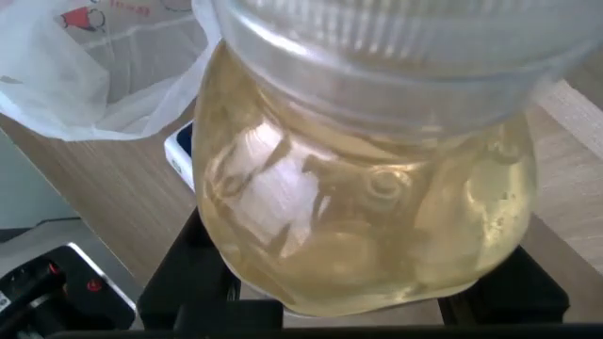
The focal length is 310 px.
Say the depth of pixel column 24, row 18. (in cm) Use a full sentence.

Relative to the camera, pixel column 24, row 18 sits at a depth of 29.9 cm.

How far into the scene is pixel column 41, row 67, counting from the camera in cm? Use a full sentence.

The distance between the camera and pixel column 41, row 67 comes out to 32.2 cm.

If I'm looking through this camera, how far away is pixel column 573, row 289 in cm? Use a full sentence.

Seen from the camera, pixel column 573, row 289 lies at a depth of 46.2 cm.

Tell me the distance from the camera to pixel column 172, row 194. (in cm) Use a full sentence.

In this image, the depth of pixel column 172, row 194 is roughly 38.0 cm.

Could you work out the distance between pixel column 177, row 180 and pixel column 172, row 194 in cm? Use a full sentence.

The vector from pixel column 177, row 180 to pixel column 172, row 194 has a length of 1.9 cm.

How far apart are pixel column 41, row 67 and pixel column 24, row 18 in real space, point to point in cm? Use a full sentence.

The distance of pixel column 41, row 67 from pixel column 24, row 18 is about 4.6 cm.

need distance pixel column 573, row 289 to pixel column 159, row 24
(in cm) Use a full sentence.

Going straight from pixel column 573, row 289 to pixel column 159, row 24 covers 71.7 cm.

